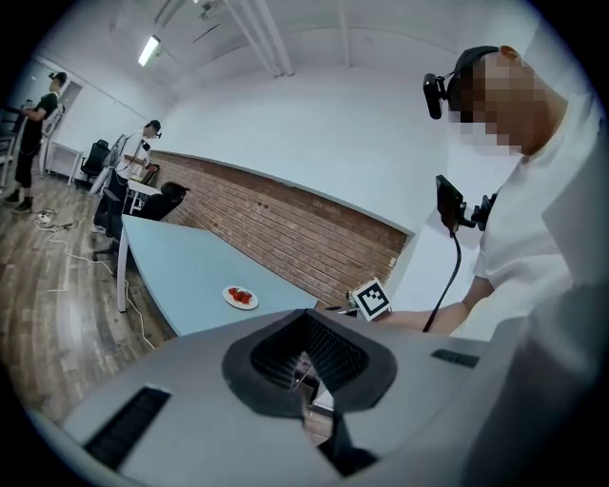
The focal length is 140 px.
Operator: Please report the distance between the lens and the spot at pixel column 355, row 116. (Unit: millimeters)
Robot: Close to 877 mm.
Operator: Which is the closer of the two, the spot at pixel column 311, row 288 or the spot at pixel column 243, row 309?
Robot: The spot at pixel column 243, row 309 is closer to the camera.
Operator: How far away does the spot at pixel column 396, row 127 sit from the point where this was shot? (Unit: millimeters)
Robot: The spot at pixel column 396, row 127 sits about 794 mm away.
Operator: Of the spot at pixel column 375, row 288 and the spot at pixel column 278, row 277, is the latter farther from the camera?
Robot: yes
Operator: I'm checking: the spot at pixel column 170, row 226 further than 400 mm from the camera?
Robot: yes
